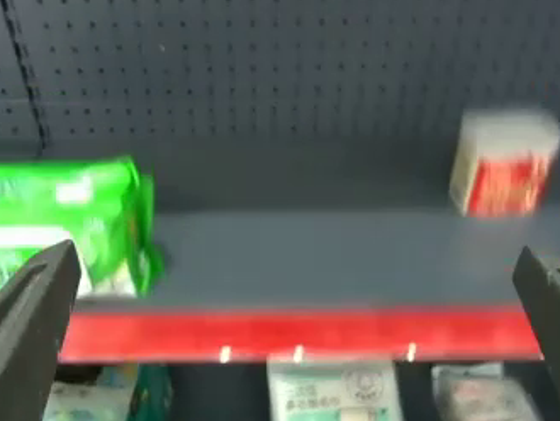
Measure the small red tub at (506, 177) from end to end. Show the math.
True size: about 10.0 cm
Edge pixels: (506, 109), (506, 216)
Apparent size = 216 - 109 = 107 px
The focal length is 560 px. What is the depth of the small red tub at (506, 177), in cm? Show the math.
Depth = focal length * true size / apparent size = 560 * 10.0 / 107 = 52.3 cm
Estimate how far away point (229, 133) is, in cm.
68.2
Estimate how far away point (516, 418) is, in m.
0.799
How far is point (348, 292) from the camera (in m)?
0.454
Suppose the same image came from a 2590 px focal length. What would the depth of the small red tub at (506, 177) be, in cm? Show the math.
Depth = focal length * true size / apparent size = 2590 * 10.0 / 107 = 242.1 cm
